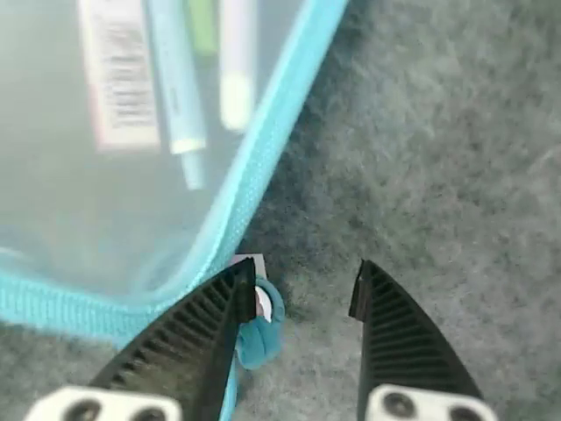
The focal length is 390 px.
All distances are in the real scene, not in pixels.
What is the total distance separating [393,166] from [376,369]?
0.275 ft

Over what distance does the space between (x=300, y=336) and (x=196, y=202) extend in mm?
66

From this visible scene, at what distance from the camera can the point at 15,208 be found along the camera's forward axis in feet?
0.497

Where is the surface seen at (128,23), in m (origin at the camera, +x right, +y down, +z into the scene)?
(-0.059, -0.068, 0.145)

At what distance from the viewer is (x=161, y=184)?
150mm

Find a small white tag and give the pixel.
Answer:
[259, 296]

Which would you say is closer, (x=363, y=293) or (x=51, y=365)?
(x=363, y=293)

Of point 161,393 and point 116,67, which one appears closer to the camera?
point 161,393

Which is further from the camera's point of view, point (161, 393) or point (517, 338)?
point (517, 338)

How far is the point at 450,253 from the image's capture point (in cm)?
15.2

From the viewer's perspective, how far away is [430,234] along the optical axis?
0.151m

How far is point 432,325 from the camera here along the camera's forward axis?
0.100 meters

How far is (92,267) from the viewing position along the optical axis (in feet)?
0.500

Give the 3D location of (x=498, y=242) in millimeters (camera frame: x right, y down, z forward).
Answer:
(80, 12, 151)

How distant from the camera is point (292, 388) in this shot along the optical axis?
6.19 inches

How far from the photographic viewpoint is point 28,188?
151 mm

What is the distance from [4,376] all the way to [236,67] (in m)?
0.153

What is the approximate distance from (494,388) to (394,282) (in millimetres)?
79
